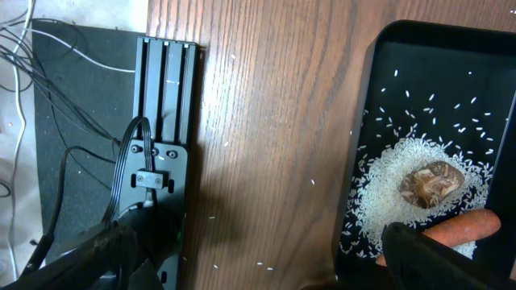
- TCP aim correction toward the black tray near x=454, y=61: right 20 cm and up 3 cm
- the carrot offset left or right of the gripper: right 23 cm
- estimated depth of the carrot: 28 cm
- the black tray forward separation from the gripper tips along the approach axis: 21 cm
